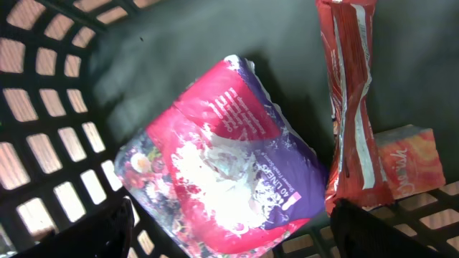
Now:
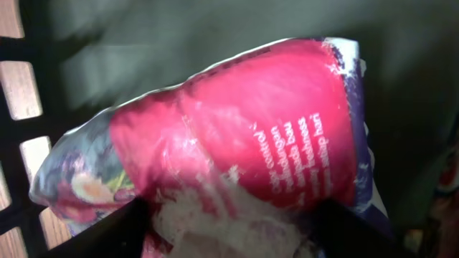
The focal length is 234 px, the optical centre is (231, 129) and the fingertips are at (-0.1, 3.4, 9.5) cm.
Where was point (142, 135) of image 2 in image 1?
[161, 126]
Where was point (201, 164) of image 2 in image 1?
[190, 128]
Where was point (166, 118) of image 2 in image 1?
[170, 113]
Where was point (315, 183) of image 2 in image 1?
[248, 120]
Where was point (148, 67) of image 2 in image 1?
[153, 104]
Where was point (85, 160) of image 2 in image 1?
[136, 148]
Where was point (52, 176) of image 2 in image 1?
[122, 162]
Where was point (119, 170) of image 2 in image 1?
[152, 146]
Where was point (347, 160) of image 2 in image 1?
[255, 104]
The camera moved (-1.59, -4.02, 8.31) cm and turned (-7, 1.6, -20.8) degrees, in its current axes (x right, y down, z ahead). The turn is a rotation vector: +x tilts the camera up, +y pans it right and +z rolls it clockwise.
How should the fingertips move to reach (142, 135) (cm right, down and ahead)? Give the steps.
Match in image 1: (161, 126)
Lens distortion: small
Corrected for the turn = (161, 126) rotated by (7, -1.6, 20.8) degrees = (164, 71)
Disparity in y = 71 - 135 = -64 px
Pixels from centre = 71 - 129 = -58 px
Depth = (focal length · move down - pixels from centre · move ahead) / disparity = (234 · (-4.02) - (-58) · 8.31) / (-64) = (-940.68 - (-481.98)) / (-64) = -458.7 / (-64) = 7.2 cm
Right of the camera = (x - centre x) · depth / focal length = (142 - 231) · 7.2 / 234 = -2.7 cm
Down from the camera = (y - centre y) · depth / focal length = (135 - 129) · 7.2 / 234 = 0.2 cm
From the fingertips = (right, down, depth) - fingertips = (-2.7, 0.2, 7.2) - (-0.1, 3.4, 9.5) = (-2.6, -3.2, -2.3) cm
Between the fingers? no
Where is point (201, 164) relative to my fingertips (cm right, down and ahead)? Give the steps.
Match in image 1: (190, 128)
Lens distortion: small
Corrected for the turn = (190, 128) rotated by (7, -1.6, 20.8) degrees = (191, 84)
Disparity in y = 84 - 164 = -80 px
Pixels from centre = 84 - 129 = -45 px
Depth = (focal length · move down - pixels from centre · move ahead) / disparity = (234 · (-4.02) - (-45) · 8.31) / (-80) = (-940.68 - (-373.95)) / (-80) = -566.73 / (-80) = 7.1 cm
Right of the camera = (x - centre x) · depth / focal length = (201 - 231) · 7.1 / 234 = -0.9 cm
Down from the camera = (y - centre y) · depth / focal length = (164 - 129) · 7.1 / 234 = 1.1 cm
From the fingertips = (right, down, depth) - fingertips = (-0.9, 1.1, 7.1) - (-0.1, 3.4, 9.5) = (-0.8, -2.3, -2.4) cm
Between the fingers? no
